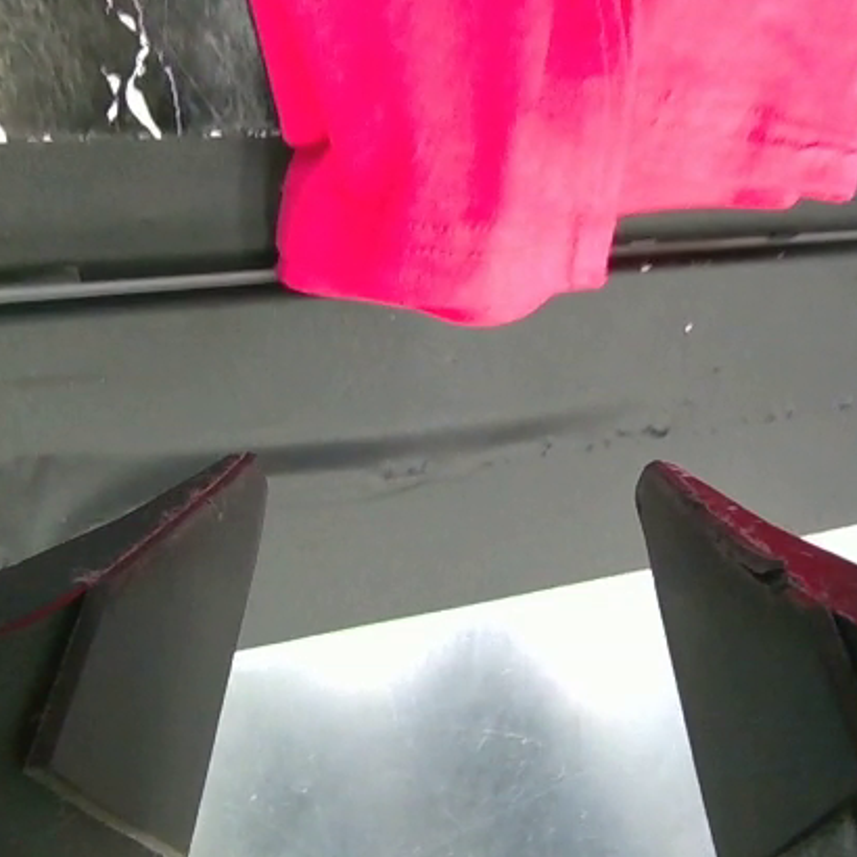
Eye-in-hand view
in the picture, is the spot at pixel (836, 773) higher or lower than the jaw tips Lower
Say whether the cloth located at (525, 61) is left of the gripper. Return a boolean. False
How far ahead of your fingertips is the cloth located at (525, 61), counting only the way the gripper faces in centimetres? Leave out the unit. 9
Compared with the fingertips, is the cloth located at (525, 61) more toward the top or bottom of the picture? Top
